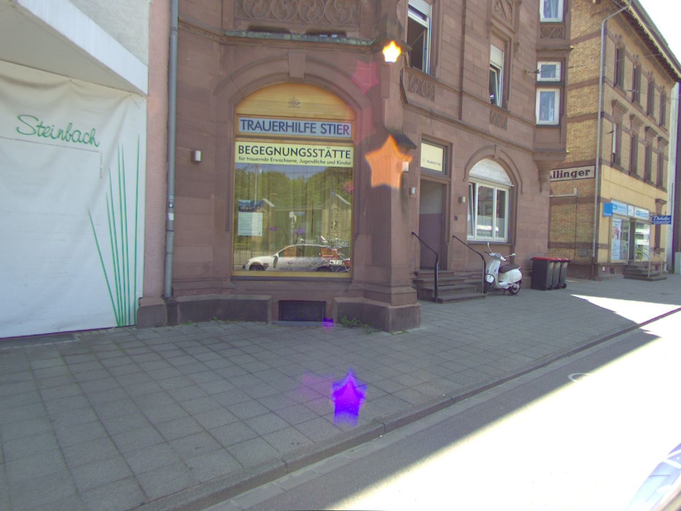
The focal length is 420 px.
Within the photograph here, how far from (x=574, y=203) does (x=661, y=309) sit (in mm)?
11041

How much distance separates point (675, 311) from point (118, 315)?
1258 cm

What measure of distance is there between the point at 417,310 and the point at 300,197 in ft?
10.6

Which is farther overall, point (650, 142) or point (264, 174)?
point (650, 142)

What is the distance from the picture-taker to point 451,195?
11406 millimetres

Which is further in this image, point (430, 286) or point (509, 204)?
point (509, 204)

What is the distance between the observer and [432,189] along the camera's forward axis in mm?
11830

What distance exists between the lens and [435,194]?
38.7 ft

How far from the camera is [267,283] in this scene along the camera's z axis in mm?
7184

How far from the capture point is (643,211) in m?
24.1

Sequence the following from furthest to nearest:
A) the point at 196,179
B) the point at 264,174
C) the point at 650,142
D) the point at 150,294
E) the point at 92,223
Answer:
the point at 650,142
the point at 264,174
the point at 196,179
the point at 150,294
the point at 92,223

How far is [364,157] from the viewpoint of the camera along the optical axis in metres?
7.22

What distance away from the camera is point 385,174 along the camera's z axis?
6938 mm

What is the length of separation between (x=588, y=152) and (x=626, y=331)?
14764 mm

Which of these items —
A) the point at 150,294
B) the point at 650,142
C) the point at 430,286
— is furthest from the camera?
the point at 650,142

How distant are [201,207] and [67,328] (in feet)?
8.20

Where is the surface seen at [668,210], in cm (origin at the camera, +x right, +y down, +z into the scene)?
(2142, -285, 2791)

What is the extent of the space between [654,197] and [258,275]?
90.5 ft

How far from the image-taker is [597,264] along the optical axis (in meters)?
19.6

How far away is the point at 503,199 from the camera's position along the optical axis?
14.2m

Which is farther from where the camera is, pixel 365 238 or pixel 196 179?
pixel 365 238

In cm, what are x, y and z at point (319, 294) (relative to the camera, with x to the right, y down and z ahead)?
(-36, 63, 710)

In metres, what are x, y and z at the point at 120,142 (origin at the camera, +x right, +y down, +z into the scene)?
(-3.12, -1.53, 5.94)
